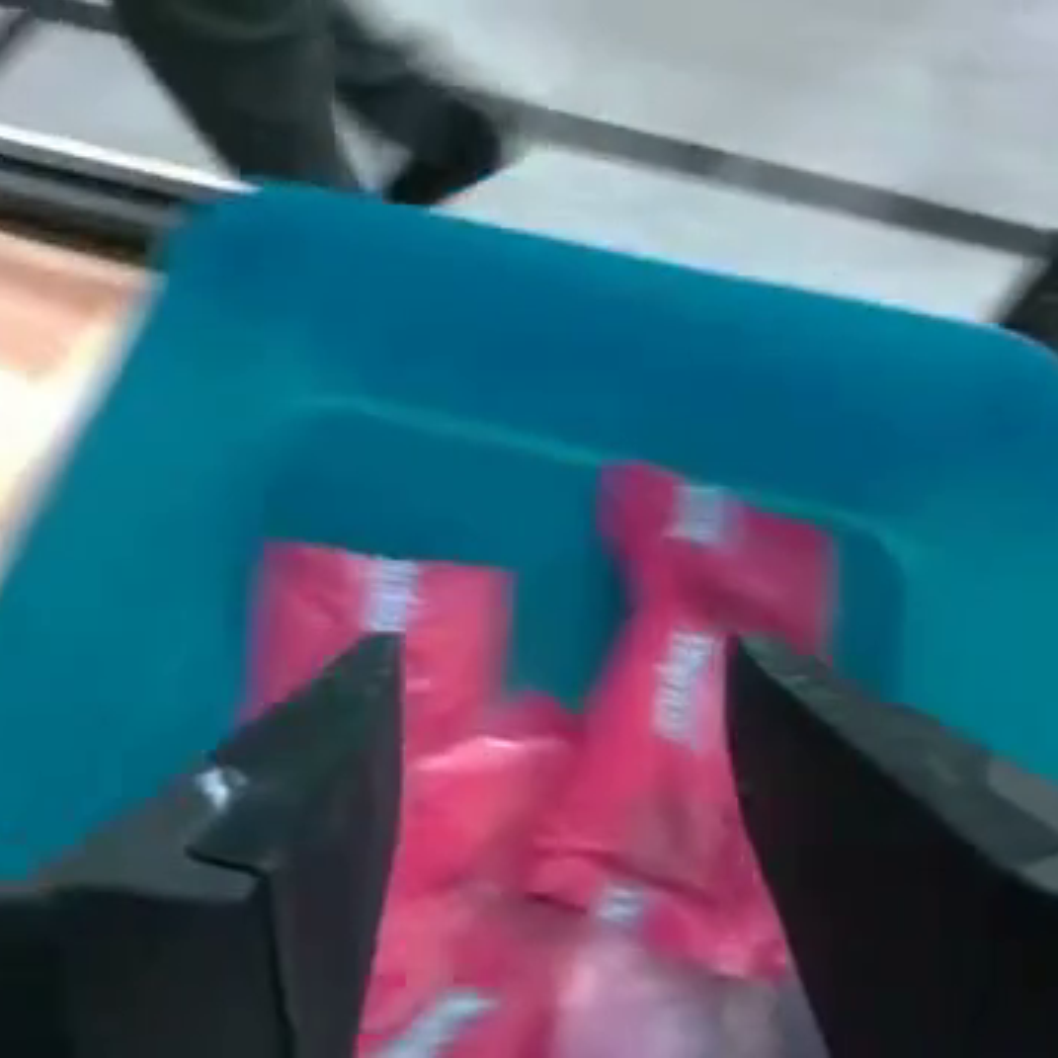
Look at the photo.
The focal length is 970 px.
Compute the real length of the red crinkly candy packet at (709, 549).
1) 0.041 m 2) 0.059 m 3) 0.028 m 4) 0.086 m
2)
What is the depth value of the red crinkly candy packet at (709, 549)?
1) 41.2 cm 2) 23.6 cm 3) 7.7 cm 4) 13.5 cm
2)
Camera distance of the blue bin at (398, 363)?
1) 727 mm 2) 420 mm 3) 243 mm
3)
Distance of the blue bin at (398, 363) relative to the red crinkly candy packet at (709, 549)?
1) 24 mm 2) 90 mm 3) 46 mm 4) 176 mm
2)
